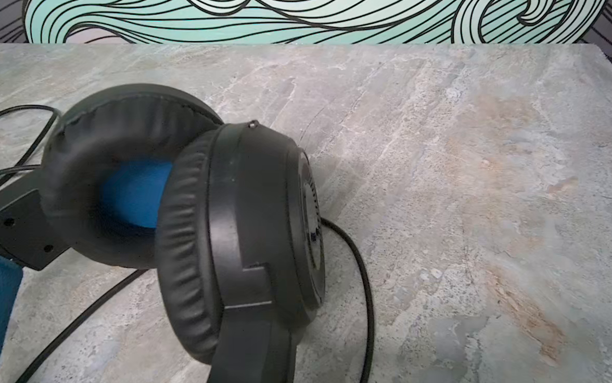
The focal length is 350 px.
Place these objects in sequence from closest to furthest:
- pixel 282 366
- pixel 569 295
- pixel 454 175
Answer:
pixel 282 366 → pixel 569 295 → pixel 454 175

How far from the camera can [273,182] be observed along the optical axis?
13.4 cm

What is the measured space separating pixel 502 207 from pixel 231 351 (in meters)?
0.206

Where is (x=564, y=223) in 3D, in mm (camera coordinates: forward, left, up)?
(226, -168, -20)

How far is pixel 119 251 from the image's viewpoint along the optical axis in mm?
194

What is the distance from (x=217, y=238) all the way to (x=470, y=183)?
20.2cm

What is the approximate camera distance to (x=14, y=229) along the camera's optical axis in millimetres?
185

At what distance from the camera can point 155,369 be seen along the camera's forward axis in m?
0.181

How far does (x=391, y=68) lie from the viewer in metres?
0.371

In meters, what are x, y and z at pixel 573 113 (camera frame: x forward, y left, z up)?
(0.302, -0.228, 0.061)

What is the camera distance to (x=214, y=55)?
1.358 ft

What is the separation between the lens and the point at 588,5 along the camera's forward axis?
367mm

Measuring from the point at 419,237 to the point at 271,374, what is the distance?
14.4 centimetres

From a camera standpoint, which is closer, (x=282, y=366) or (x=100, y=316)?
(x=282, y=366)

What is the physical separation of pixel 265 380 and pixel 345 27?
15.38 inches

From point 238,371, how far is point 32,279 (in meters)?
0.191

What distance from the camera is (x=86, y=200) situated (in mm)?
167

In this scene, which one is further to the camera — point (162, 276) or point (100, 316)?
point (100, 316)

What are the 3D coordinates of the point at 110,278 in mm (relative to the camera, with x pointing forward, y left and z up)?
(221, 124, -52)

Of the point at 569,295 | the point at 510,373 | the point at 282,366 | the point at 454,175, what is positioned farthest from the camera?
the point at 454,175

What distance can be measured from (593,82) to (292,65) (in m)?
0.288

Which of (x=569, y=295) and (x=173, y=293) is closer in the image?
(x=173, y=293)

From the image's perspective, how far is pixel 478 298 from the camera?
196 mm
